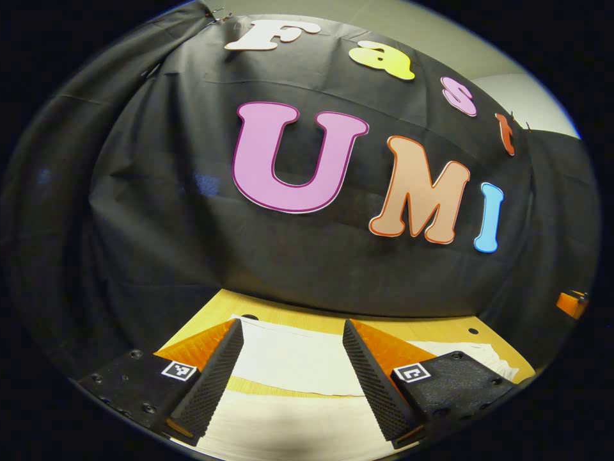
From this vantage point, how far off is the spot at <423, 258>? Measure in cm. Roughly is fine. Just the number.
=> 49
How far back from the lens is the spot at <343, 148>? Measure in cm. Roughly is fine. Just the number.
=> 45
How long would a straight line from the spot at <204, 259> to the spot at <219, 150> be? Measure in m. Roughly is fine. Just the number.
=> 0.34
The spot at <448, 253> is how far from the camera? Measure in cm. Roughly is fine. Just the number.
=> 48
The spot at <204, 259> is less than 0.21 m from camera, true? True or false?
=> False.
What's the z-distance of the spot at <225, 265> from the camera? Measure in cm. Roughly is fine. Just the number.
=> 53
